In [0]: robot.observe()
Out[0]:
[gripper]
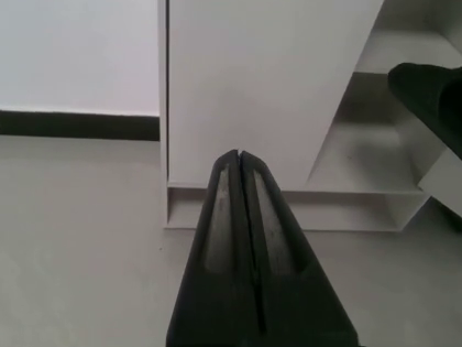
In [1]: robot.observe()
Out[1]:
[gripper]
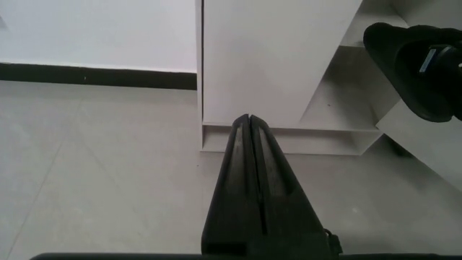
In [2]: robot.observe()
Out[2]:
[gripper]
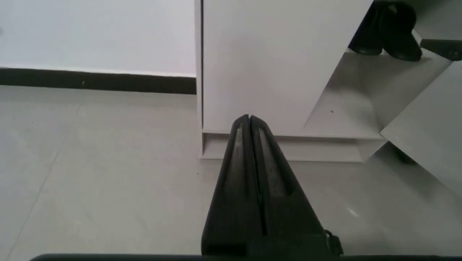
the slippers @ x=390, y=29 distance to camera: 498 mm.
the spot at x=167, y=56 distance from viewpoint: 731 mm.
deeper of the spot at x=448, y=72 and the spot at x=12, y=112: The spot at x=12, y=112.
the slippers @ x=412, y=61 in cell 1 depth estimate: 343 mm.
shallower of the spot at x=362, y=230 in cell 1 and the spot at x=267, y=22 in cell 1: The spot at x=267, y=22 in cell 1.
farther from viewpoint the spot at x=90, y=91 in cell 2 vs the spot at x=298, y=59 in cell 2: The spot at x=90, y=91 in cell 2.
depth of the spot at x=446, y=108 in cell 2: 481 mm.
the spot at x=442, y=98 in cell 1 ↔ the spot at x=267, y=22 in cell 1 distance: 284 mm.
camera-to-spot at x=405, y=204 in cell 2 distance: 692 mm.
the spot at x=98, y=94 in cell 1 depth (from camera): 801 mm.
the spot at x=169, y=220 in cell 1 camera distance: 598 mm.
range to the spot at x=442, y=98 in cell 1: 321 mm.
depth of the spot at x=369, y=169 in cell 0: 733 mm.
